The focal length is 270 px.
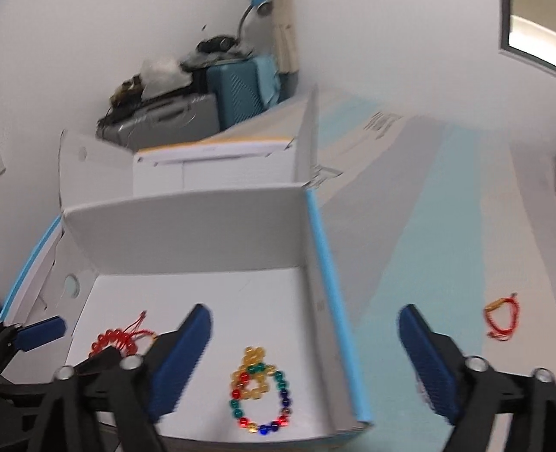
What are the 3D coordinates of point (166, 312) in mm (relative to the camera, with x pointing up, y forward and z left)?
(-103, 295, 139)

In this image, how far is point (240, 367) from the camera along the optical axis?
23.5 centimetres

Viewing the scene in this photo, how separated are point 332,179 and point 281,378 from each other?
0.44 metres

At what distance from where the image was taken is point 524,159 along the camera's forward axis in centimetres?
66.5

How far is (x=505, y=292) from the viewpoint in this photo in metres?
0.27

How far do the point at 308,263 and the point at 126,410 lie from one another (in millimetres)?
267

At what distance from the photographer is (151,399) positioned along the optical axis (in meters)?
0.06

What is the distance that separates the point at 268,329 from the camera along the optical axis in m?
0.27

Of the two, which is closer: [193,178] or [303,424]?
[303,424]

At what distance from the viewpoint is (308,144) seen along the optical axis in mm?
309

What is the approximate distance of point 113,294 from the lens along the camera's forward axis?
31.8 cm

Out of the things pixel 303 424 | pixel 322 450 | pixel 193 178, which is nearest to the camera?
pixel 322 450

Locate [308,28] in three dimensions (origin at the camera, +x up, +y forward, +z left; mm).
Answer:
(990, 1060, -118)

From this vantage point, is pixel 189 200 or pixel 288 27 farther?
pixel 288 27

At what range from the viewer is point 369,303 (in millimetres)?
289

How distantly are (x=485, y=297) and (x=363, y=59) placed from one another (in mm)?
1156

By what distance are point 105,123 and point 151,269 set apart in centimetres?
73.2
